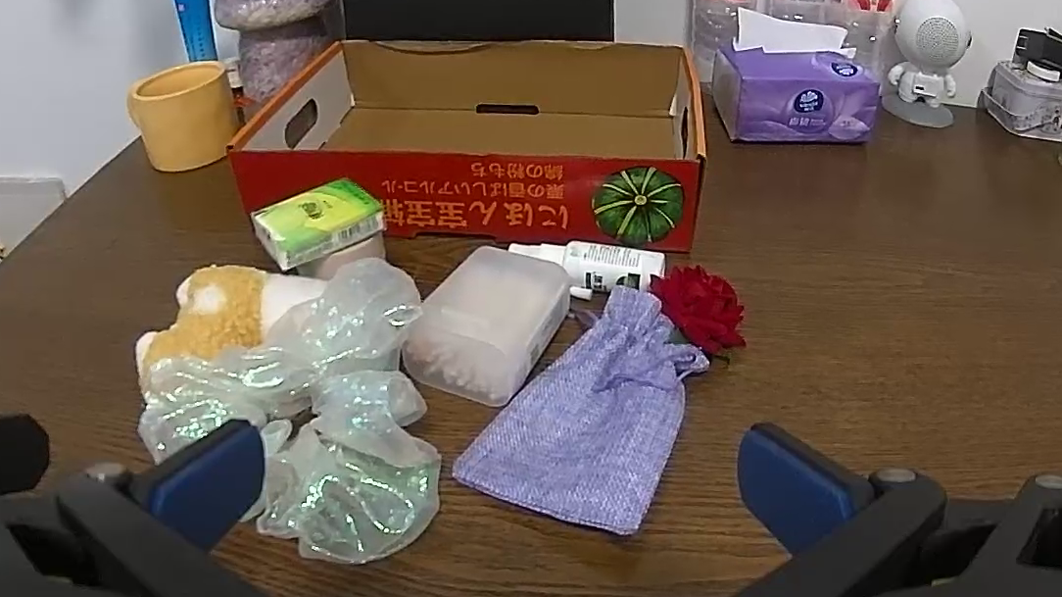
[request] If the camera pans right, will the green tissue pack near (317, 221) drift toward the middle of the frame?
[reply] no
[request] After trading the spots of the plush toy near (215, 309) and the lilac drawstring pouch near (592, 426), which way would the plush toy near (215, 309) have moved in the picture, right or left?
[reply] right
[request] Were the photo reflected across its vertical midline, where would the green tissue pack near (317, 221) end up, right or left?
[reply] right
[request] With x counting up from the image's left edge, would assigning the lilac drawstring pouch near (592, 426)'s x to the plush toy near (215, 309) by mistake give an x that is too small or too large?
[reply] too large
